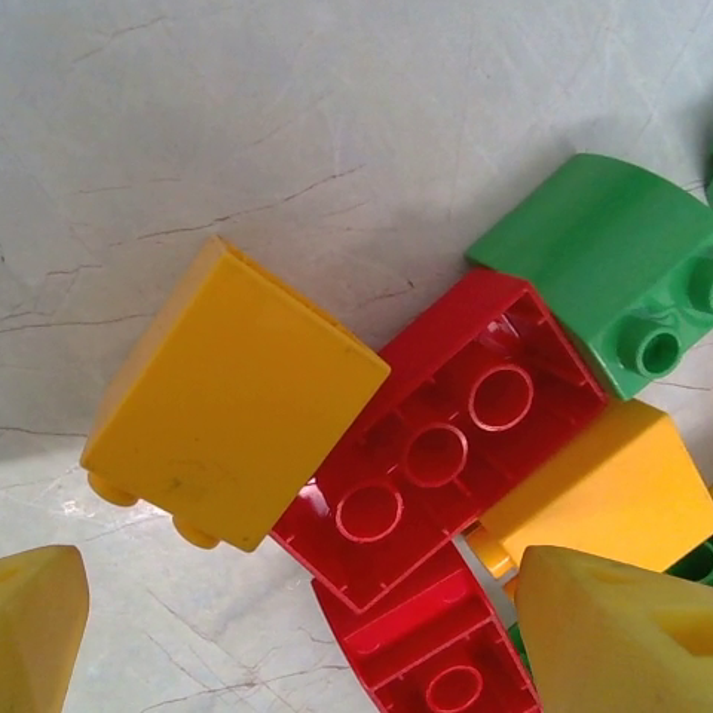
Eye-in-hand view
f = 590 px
### Is this statement false or true: the red brick at column 440, row 447 is not to the left of the yellow brick at column 233, row 392?
true

### To set a cup down as far from the yellow brick at column 233, row 392 as possible, which side of the image should it go on, right or left?
right

